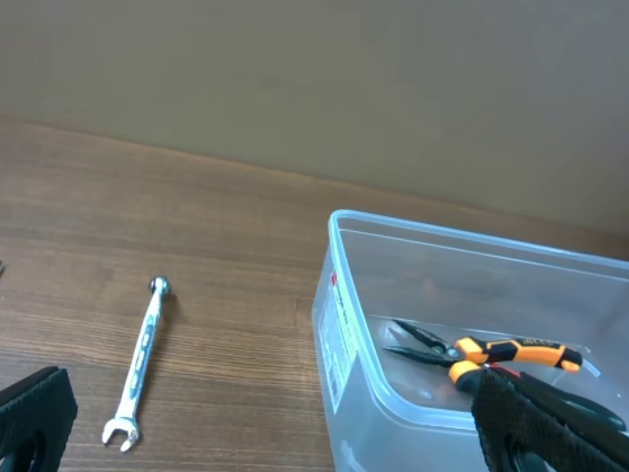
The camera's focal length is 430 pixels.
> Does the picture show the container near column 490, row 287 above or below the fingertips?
In the picture, the container near column 490, row 287 is above the fingertips.
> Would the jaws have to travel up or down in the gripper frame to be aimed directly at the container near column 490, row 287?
Move down.
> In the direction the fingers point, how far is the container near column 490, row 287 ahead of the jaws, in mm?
248 mm in the pointing direction.
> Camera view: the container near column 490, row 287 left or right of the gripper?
That's right.
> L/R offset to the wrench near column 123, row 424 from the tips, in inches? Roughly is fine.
About 4 in to the left, I think.
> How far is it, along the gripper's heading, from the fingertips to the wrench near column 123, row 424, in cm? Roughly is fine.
I'd say 10 cm.
